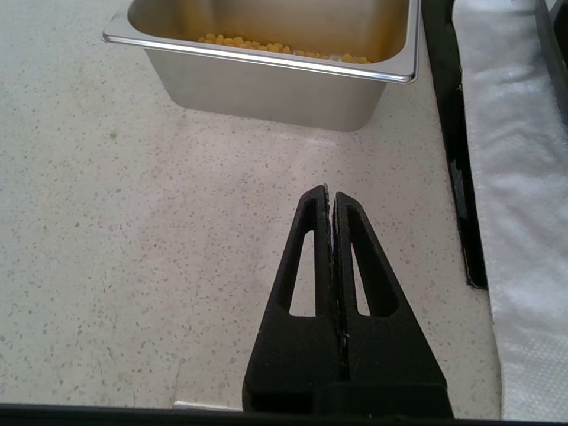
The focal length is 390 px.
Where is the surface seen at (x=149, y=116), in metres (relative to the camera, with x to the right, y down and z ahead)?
(-0.129, -0.093, 0.372)

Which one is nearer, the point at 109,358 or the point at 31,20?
the point at 109,358

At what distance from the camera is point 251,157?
1.125 ft

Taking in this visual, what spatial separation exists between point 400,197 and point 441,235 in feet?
0.149

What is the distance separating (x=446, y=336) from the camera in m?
0.256

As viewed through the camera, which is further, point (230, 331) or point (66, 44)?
point (66, 44)

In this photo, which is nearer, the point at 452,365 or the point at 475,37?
the point at 452,365

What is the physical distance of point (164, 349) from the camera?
0.255 m

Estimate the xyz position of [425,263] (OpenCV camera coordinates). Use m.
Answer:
(0.106, 0.038, 0.284)

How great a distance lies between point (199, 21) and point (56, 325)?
0.332 m

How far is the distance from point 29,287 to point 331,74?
0.275m

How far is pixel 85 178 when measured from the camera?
0.331 m

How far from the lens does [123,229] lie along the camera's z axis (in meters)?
0.303

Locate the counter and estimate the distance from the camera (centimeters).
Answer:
[57, 236], 30.1 centimeters

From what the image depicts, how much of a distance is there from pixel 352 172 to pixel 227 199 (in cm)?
10.9

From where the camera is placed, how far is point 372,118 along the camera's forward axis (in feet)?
1.211

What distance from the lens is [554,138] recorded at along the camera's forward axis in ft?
1.116

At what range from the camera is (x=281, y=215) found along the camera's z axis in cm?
30.9
